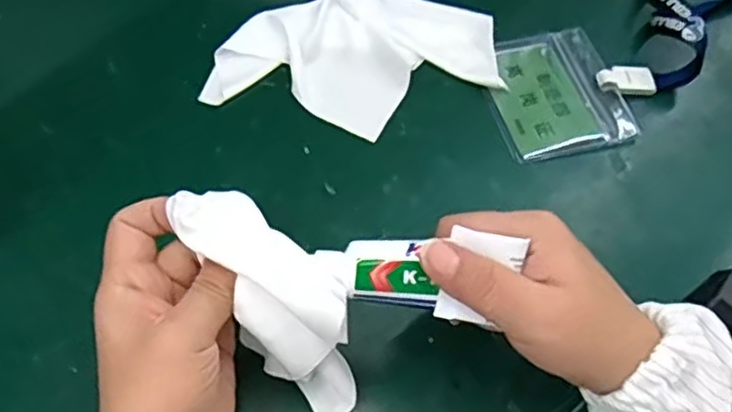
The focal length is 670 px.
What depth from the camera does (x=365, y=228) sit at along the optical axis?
0.39 m

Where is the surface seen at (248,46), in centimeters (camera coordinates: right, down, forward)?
(-7.8, -10.5, 44.9)

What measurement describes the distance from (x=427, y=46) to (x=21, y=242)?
28.6 centimetres

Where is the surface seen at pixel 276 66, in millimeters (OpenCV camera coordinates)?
(-60, -91, 449)

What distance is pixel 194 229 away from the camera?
27.4 cm

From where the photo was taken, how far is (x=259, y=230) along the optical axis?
11.18 inches

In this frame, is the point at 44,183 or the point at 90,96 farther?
the point at 90,96

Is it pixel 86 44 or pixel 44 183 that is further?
pixel 86 44

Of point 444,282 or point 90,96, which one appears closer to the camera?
point 444,282

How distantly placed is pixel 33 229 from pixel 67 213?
20 millimetres

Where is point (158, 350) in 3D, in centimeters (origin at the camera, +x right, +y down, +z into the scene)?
(-8.3, 5.8, 25.8)

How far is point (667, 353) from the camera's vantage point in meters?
0.29

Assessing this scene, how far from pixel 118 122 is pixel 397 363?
227mm

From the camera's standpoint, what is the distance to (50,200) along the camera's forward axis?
380 mm

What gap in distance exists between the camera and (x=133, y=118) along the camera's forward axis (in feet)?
1.37

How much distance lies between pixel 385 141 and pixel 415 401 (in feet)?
0.55

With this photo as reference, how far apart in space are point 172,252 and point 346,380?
0.10 m

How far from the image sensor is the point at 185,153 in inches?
16.05

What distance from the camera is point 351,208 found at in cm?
39.9

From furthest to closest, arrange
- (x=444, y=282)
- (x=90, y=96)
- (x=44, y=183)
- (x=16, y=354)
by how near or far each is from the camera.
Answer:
(x=90, y=96)
(x=44, y=183)
(x=16, y=354)
(x=444, y=282)

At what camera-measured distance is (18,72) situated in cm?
44.1

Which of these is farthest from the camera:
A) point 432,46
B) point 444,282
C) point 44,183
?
point 432,46

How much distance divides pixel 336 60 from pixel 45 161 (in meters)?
0.20
